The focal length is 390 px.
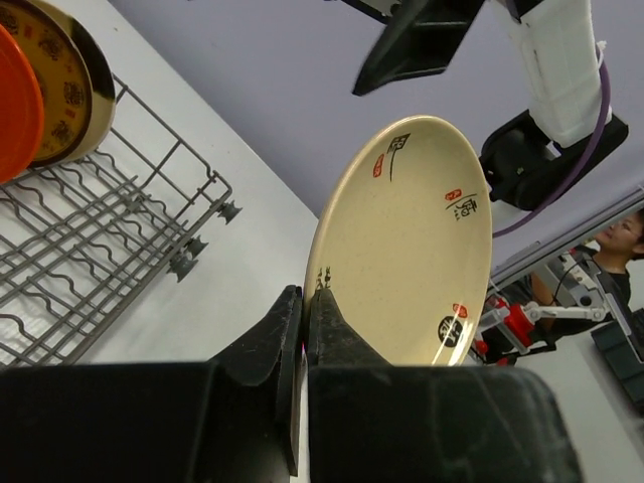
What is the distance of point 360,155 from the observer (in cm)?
15.3

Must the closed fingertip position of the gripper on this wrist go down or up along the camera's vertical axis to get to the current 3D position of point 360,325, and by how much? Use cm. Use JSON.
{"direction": "down", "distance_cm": 2.0}

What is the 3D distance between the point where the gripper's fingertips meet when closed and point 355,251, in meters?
0.031

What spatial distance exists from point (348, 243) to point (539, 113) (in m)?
0.330

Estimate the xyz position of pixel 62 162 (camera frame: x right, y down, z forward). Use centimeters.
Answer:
(-26.4, -8.5, 39.2)

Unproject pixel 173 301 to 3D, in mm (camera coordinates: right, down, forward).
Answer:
(-171, 61, 442)

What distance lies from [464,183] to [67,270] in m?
0.358

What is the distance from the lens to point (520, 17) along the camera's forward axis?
287mm

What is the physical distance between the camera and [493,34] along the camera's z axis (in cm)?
68.0

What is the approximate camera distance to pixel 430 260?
0.696 feet

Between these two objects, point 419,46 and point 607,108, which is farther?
point 607,108

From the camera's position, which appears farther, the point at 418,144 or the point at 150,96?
the point at 150,96

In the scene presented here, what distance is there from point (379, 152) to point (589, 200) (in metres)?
0.802

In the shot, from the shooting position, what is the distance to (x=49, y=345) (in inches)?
12.51

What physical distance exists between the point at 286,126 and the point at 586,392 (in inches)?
97.85

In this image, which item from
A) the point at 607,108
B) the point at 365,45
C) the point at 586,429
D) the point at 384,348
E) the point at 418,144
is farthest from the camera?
the point at 586,429

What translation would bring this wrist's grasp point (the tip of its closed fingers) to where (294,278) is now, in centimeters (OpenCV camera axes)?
(-4.4, 3.5, 49.7)

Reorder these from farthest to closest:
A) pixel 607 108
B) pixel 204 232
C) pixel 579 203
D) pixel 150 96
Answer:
pixel 579 203
pixel 150 96
pixel 204 232
pixel 607 108

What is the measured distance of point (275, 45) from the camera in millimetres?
759

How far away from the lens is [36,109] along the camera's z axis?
11.92 inches

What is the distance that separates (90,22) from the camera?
0.635 meters

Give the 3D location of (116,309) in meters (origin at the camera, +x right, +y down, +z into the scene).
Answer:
(-0.175, 0.052, 0.328)

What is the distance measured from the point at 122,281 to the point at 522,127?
46.7 cm

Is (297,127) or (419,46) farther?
(297,127)

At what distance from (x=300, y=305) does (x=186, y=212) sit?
18.31 inches

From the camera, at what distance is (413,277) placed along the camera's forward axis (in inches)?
8.08

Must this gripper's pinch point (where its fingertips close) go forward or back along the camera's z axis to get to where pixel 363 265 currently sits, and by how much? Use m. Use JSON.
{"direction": "forward", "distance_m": 0.026}
